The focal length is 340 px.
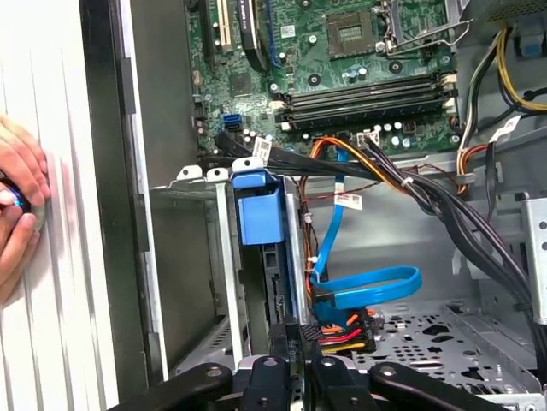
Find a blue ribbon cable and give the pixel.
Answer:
[376, 288]

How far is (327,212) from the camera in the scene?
0.337m

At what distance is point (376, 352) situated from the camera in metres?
0.247

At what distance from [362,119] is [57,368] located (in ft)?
1.402

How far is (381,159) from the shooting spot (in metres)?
0.264

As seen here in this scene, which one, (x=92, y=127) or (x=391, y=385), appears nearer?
(x=391, y=385)

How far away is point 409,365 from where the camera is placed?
0.222m

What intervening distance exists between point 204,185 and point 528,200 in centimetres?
17.1

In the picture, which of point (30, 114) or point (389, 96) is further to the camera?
point (30, 114)

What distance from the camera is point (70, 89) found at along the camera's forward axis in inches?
15.12

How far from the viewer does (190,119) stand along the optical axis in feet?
1.040

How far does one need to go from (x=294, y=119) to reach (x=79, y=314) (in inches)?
12.61

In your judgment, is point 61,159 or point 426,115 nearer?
point 426,115

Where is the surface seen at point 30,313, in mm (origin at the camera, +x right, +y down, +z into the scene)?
(-283, 122, 393)

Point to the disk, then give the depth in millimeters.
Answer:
[259, 219], 187 millimeters

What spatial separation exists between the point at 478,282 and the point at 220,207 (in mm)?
259

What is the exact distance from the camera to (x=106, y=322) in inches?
14.79

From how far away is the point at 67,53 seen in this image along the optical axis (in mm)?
385

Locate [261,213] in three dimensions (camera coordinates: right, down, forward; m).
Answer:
(-0.006, 0.002, 0.187)
